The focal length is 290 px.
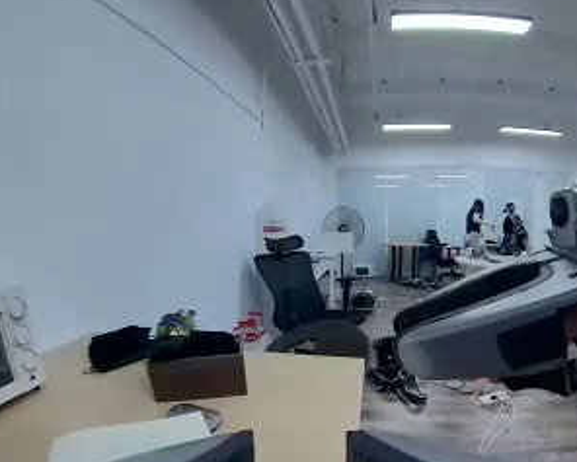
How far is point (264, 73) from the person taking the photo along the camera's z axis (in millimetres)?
3059

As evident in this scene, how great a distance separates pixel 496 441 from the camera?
1.04 m

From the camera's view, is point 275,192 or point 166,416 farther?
point 275,192

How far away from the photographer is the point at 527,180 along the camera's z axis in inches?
166.54

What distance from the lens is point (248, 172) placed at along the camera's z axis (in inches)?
101.64

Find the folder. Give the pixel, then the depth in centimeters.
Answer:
(129,445), 32.3 centimeters

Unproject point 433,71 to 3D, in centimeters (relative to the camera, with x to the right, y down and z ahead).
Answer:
(216.2, -252.8, 410.9)

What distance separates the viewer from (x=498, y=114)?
4.28 m

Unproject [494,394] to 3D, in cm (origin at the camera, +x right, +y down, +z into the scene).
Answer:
(134.1, 100.4, 145.1)

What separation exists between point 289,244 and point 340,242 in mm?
1343

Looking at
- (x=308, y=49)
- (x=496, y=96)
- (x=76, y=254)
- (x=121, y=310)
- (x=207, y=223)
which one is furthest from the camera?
(x=496, y=96)

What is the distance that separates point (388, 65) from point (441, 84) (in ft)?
3.53

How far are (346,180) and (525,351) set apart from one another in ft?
17.75

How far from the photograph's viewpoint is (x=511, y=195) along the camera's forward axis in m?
4.30

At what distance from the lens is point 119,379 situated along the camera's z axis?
619mm

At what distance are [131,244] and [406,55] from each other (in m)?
4.33

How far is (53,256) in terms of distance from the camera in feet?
2.87

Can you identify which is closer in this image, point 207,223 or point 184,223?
point 184,223
